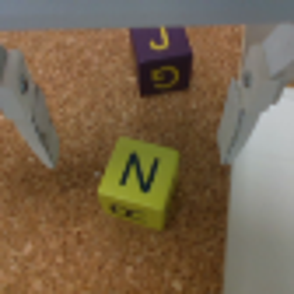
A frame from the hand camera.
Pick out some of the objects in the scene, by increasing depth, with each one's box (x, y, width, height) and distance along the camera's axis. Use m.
- yellow letter cube: [98, 136, 80, 95], 0.184 m
- purple letter cube: [130, 28, 62, 66], 0.227 m

